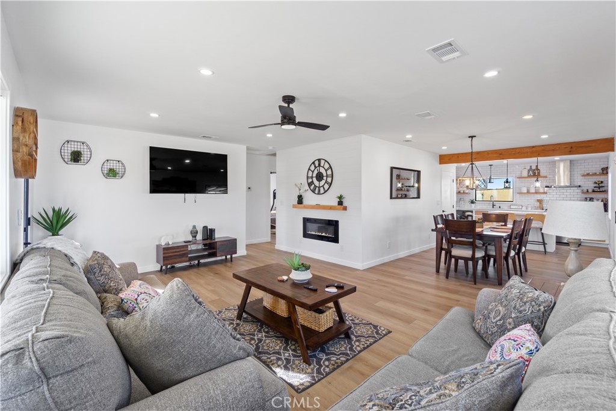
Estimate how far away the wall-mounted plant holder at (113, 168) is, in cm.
414.3
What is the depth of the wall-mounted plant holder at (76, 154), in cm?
384.5
